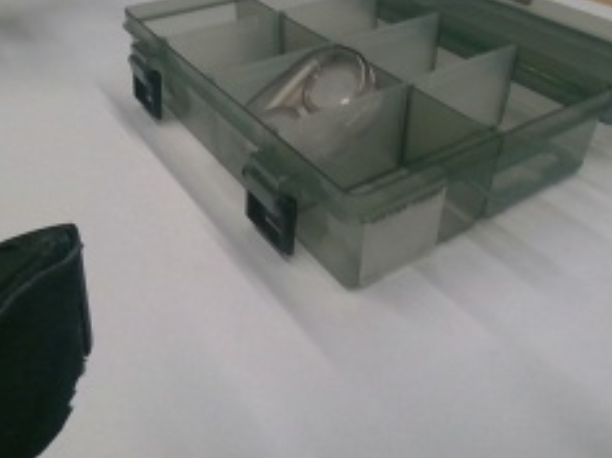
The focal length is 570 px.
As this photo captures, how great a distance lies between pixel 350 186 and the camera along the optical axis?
23.1cm

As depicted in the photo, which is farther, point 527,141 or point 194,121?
point 194,121

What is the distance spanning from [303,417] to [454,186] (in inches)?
3.47

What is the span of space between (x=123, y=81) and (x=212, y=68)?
0.07 metres

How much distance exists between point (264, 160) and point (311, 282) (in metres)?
0.04

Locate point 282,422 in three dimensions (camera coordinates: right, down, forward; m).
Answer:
(-0.006, 0.053, 0.156)

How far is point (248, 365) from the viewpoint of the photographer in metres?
0.17

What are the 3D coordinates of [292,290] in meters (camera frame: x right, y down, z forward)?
(-0.004, 0.021, 0.194)

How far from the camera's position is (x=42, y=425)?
0.253 ft

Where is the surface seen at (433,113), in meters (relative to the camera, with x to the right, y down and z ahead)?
(0.048, -0.044, 0.212)

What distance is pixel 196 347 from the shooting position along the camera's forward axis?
176 millimetres

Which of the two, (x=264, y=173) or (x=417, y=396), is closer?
(x=417, y=396)

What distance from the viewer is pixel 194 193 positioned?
0.23 meters

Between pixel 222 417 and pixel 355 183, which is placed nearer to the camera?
pixel 222 417

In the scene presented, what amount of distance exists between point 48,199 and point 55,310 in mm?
173

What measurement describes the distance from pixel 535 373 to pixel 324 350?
63mm

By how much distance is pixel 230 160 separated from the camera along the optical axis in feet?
0.79

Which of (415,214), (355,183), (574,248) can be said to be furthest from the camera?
(355,183)

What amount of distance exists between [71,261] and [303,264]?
12.5 centimetres

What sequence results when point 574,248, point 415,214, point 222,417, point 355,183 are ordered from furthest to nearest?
point 355,183, point 574,248, point 415,214, point 222,417

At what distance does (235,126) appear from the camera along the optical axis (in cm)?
20.8

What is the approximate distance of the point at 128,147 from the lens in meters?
0.26

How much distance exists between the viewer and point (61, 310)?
8.0 centimetres
